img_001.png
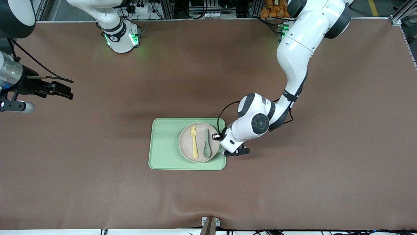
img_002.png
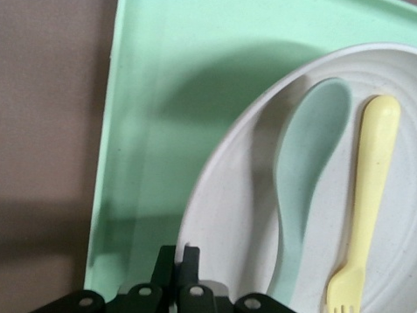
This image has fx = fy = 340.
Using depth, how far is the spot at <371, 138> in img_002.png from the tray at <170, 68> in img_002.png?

11.4 cm

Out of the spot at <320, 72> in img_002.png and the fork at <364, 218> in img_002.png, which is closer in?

The spot at <320, 72> in img_002.png

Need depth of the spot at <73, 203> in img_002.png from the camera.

16.6 cm

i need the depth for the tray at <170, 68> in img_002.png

16.2 cm

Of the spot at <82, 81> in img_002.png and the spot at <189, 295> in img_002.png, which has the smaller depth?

The spot at <189, 295> in img_002.png

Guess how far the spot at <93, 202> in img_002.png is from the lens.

17.0 cm

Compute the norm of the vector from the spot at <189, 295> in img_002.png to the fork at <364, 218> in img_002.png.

12.9 cm

